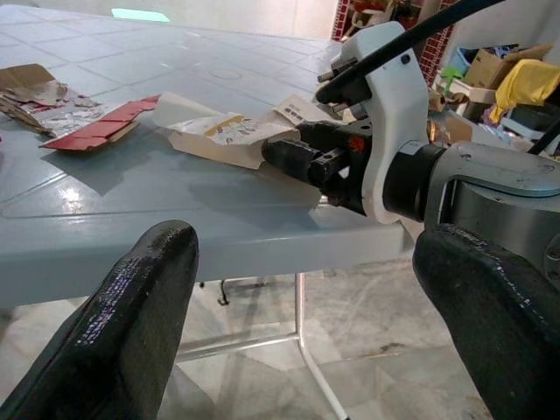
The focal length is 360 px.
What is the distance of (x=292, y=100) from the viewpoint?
1.455 feet

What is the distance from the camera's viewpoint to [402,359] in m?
1.026

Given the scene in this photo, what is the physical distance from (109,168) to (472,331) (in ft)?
0.930

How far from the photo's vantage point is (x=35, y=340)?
3.002 ft

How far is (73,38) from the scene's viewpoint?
0.613 m

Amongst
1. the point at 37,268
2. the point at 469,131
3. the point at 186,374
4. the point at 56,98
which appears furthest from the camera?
the point at 186,374

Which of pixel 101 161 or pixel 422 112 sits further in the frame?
pixel 101 161

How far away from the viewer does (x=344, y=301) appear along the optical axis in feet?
3.803

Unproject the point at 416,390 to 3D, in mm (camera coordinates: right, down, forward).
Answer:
(363, 485, 958)

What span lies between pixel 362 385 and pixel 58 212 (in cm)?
92.8

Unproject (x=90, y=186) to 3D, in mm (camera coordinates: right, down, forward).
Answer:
(-143, -18, 263)

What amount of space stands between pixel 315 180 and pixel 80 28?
698 millimetres

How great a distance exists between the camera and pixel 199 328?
3.319 ft

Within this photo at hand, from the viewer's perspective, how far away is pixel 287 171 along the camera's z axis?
26.6 cm

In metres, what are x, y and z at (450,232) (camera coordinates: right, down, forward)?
(0.044, 0.006, 0.093)

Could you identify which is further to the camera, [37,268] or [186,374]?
[186,374]

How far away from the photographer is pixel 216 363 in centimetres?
94.6

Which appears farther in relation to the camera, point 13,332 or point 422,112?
point 13,332

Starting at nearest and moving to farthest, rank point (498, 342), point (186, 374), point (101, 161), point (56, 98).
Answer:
point (498, 342) → point (101, 161) → point (56, 98) → point (186, 374)

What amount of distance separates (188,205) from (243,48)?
589 millimetres

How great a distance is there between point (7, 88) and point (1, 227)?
0.640 ft

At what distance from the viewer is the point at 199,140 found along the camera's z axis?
0.297 metres

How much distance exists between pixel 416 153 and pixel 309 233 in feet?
0.306
